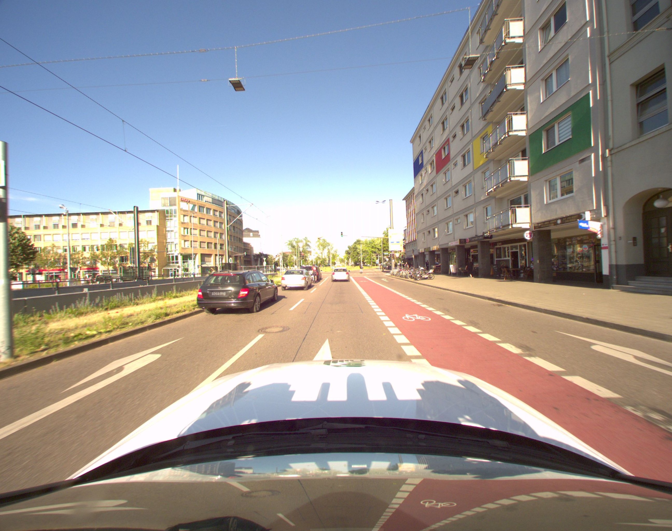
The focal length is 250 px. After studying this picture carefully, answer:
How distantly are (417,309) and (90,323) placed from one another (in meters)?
9.70

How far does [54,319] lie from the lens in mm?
7676

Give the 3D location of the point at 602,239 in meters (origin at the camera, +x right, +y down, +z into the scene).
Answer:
(11.67, -1.08, 11.21)

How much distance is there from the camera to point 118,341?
5.41 m

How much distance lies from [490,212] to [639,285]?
39.7ft

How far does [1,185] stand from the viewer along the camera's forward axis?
417 centimetres

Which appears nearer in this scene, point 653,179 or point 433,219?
point 653,179

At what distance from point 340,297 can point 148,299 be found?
888 centimetres

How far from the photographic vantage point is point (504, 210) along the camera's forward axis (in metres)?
18.5

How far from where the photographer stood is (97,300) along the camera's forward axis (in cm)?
998

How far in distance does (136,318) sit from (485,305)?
11442 mm

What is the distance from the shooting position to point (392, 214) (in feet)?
130

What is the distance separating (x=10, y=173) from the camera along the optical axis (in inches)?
161

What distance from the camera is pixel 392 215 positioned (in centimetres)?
3944

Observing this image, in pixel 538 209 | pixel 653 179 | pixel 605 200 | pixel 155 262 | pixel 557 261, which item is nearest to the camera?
pixel 653 179

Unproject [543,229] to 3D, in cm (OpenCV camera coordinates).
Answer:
(1195, -199, 1482)

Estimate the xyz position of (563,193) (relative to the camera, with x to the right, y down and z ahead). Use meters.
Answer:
(13.11, -4.09, 14.80)

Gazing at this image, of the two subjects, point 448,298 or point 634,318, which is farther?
point 448,298

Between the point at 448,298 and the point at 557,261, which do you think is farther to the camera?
the point at 557,261

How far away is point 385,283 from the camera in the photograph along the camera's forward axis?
70.5 feet

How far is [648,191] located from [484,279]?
1072 cm

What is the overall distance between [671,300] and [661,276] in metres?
3.07

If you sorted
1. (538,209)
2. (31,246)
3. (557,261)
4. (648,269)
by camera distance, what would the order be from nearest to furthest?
(648,269) < (538,209) < (557,261) < (31,246)
